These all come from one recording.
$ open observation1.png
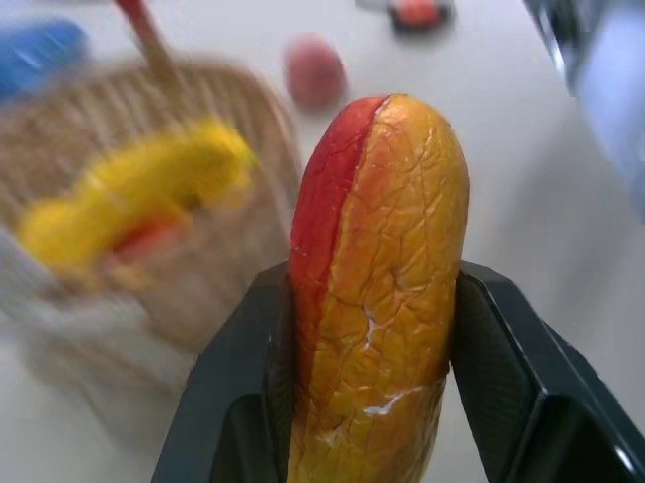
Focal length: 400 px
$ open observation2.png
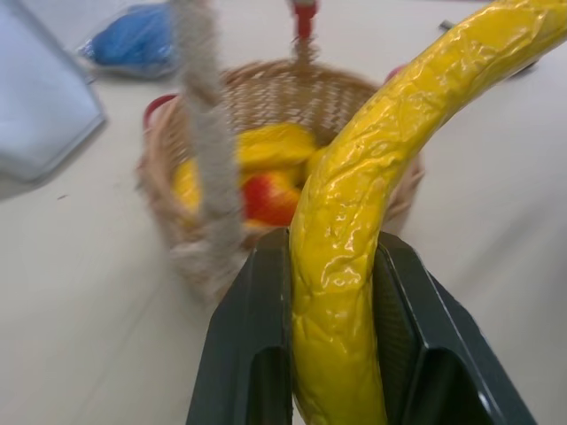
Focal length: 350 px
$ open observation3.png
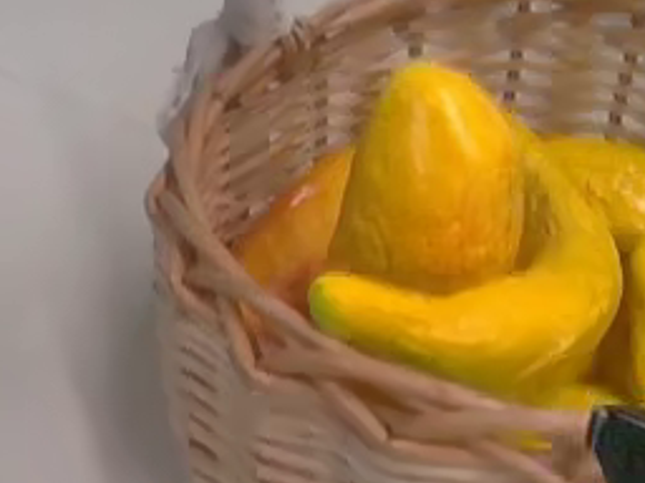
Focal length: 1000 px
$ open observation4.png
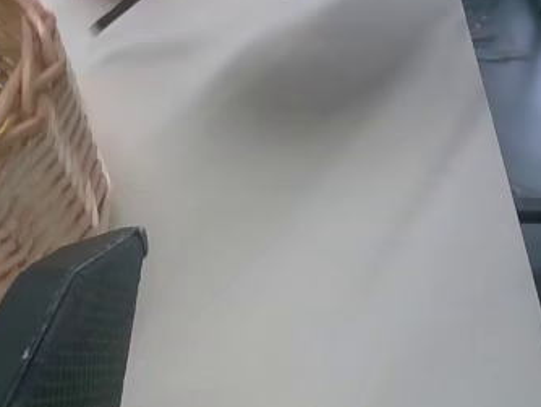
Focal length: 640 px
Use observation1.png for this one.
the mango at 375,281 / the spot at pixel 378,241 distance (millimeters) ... 7
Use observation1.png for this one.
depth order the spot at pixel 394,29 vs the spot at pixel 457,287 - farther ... spot at pixel 394,29
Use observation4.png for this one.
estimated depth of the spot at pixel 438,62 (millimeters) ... 365
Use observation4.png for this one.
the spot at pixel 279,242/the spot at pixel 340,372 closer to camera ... spot at pixel 340,372
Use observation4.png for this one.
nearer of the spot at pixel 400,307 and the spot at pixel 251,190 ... spot at pixel 400,307
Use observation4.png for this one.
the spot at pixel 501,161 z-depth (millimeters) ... 317
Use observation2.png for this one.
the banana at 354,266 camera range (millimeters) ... 69
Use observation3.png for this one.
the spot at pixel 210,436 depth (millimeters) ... 230
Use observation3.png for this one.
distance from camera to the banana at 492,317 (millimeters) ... 235
